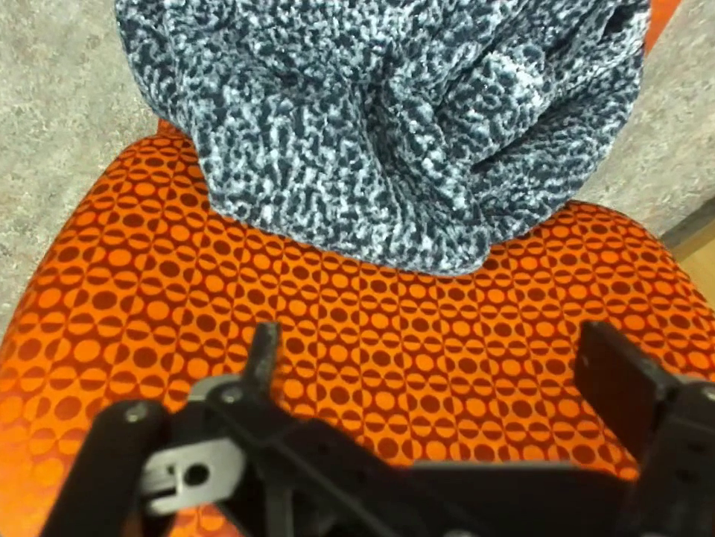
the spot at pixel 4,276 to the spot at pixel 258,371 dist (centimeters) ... 143.7
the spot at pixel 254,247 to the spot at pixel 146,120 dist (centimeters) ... 85.2
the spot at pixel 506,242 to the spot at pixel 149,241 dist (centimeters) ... 25.9
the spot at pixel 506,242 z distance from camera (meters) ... 0.425
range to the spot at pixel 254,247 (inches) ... 14.1
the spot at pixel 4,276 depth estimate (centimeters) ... 128.9
